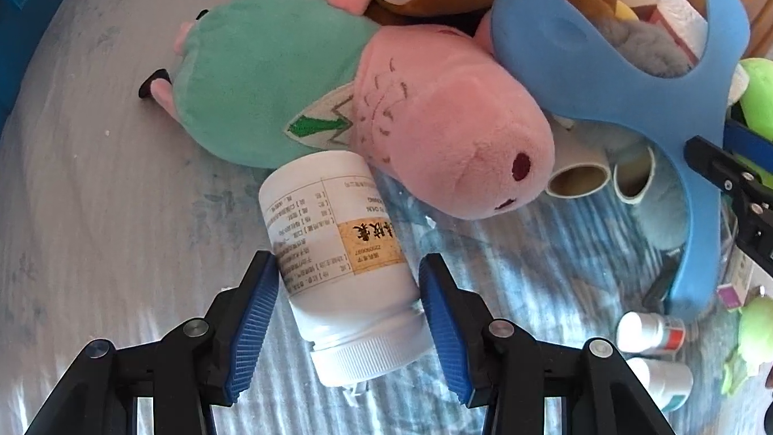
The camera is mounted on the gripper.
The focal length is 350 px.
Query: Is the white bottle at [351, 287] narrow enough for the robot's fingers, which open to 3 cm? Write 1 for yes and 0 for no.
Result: 0
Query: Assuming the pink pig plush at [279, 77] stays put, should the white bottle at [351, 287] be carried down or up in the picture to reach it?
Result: up
